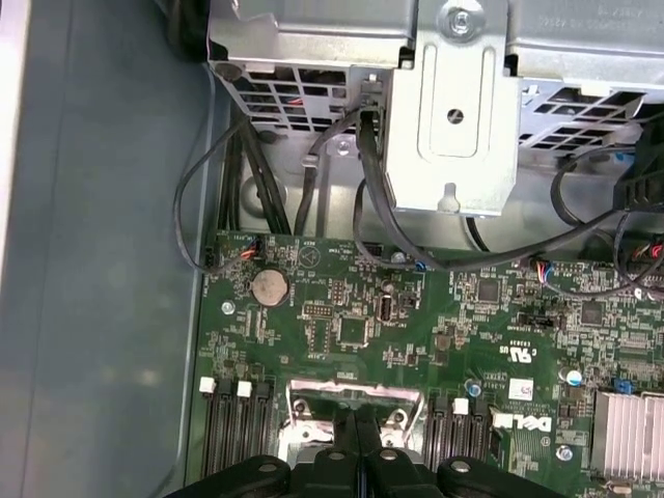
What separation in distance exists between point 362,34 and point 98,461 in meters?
0.189

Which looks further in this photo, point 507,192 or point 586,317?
point 586,317

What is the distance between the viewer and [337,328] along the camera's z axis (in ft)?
0.767

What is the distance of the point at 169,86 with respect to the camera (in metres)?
0.184

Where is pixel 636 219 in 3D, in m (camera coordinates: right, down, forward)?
(0.180, -0.020, 0.239)

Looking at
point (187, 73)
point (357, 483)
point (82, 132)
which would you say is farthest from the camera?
point (187, 73)

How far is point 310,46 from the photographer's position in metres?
0.158

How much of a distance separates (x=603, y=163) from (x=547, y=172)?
34mm

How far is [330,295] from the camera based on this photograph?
0.770 feet

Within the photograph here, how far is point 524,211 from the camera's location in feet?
0.802

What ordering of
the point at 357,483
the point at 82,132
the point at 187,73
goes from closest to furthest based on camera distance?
1. the point at 357,483
2. the point at 82,132
3. the point at 187,73

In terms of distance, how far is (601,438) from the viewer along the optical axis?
0.220 metres

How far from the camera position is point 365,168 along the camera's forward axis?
165 mm

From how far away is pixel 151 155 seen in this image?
6.82 inches

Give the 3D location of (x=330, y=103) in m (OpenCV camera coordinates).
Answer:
(0.000, -0.072, 0.198)

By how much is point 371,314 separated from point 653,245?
0.518 feet

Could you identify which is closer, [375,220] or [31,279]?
[31,279]

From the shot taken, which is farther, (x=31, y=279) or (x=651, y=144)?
(x=651, y=144)

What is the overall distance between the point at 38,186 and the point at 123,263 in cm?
5.2

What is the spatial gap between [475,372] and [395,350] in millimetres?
46

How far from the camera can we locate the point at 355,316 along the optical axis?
0.234 m

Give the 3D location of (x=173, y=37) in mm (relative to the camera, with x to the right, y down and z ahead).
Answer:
(-66, -91, 172)

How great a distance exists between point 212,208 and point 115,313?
10.2 cm
